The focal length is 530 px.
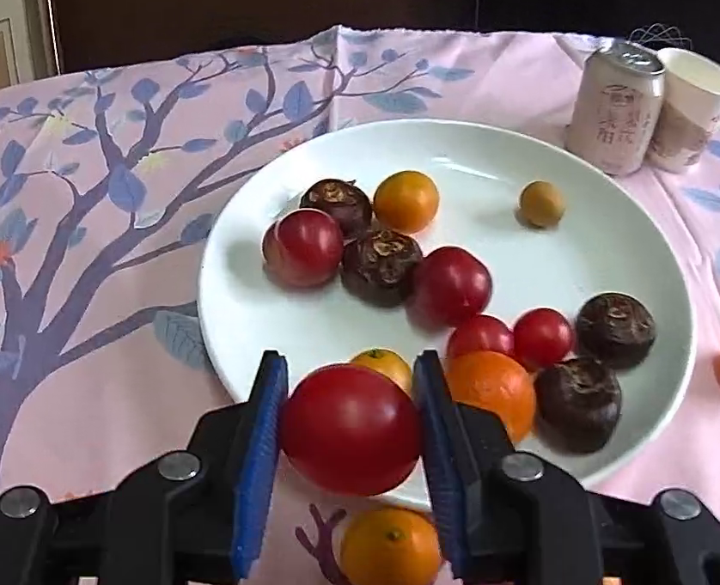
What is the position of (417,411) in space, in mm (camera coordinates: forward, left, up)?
(115, -13, -26)

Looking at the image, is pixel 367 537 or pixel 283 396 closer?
pixel 283 396

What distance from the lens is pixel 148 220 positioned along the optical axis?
0.325 m

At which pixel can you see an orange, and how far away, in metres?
(391, 553), 0.168 metres

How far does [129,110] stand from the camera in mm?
402

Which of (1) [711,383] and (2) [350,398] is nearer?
(2) [350,398]

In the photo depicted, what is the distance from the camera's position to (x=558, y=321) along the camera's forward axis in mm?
238

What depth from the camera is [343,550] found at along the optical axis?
7.05 inches

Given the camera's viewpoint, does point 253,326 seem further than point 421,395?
Yes

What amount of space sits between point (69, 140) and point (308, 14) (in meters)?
0.737

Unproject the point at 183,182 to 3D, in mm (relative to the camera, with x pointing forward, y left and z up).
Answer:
(352, 125, 76)

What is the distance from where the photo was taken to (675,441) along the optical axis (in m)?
0.228

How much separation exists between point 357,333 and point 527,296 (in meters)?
0.096

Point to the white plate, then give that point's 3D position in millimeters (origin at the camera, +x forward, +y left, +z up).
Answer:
(614,240), at (296, -156, 29)

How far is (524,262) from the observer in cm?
30.0

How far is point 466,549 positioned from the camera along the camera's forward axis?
7.1 centimetres

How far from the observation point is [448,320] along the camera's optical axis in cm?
24.9

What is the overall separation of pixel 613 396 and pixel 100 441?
0.773 feet

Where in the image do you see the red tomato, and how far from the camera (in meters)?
(352, 429), 0.107 meters

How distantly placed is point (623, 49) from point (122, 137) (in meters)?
0.398
